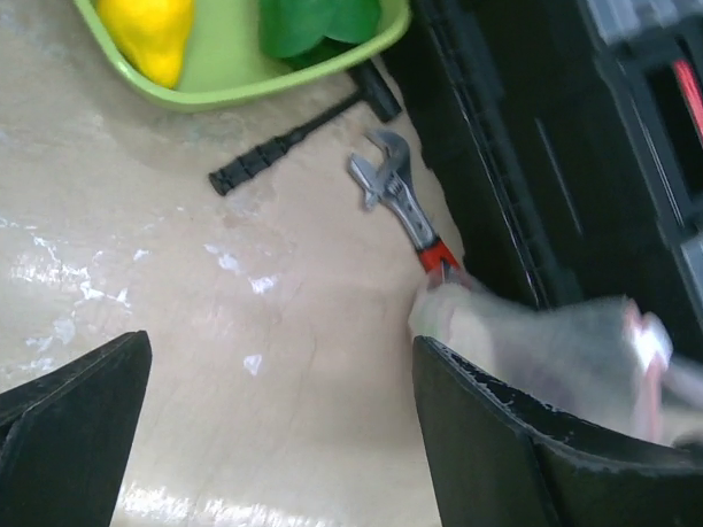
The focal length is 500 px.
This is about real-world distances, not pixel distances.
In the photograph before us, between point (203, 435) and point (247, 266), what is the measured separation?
148 millimetres

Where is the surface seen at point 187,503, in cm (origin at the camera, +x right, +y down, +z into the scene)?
(-13.5, 19.7, 39.4)

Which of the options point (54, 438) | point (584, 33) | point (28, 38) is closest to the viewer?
point (54, 438)

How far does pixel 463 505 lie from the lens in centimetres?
10.3

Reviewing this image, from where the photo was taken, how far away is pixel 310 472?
44.1cm

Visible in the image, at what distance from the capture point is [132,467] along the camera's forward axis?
377mm

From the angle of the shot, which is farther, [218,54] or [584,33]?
[218,54]

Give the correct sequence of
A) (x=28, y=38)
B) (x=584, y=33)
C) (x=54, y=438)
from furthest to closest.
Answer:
1. (x=28, y=38)
2. (x=584, y=33)
3. (x=54, y=438)

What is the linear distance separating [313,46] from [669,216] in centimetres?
29.5

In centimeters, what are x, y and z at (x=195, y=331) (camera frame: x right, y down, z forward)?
(-13.3, 5.8, 41.0)

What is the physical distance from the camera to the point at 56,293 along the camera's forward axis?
0.366m

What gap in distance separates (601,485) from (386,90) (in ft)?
1.552

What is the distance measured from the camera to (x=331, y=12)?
41.3 centimetres

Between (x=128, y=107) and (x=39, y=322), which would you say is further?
(x=128, y=107)

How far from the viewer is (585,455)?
0.220 feet

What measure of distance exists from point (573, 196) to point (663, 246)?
6.8 cm

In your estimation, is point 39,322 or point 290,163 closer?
point 39,322

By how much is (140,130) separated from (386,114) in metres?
0.234

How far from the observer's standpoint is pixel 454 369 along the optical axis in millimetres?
113

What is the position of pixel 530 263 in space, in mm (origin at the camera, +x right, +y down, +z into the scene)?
(147, 0, 428)

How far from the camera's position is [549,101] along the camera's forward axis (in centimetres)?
37.5

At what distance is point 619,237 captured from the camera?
0.373 meters

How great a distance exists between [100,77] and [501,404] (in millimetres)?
425
